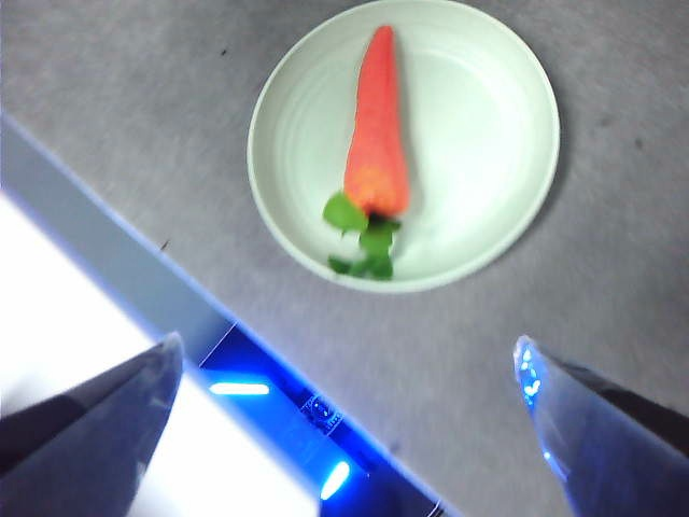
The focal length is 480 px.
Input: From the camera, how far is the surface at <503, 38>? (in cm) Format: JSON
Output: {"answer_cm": 31}
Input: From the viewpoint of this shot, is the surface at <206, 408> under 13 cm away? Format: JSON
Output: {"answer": true}
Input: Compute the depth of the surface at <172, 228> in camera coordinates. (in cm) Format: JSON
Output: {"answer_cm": 36}
